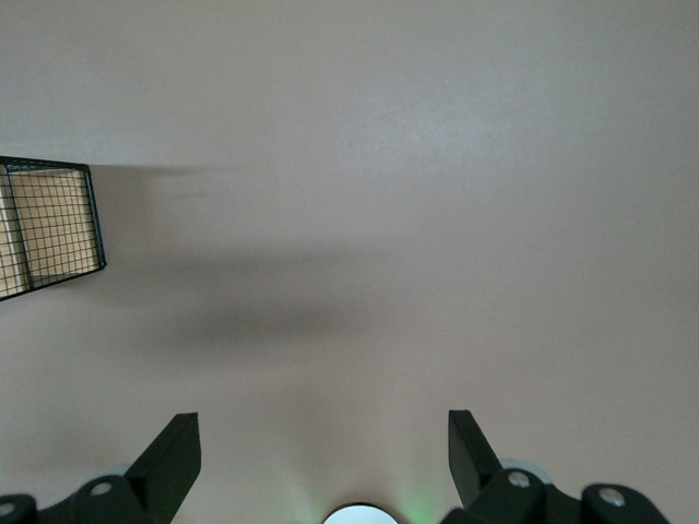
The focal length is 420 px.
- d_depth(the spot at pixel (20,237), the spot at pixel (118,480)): 38.6 cm
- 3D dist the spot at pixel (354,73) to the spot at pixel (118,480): 57.8 cm
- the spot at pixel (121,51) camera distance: 59.0 cm
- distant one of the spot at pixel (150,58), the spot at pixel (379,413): The spot at pixel (379,413)
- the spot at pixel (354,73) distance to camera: 58.4 cm
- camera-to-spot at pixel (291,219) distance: 62.6 cm
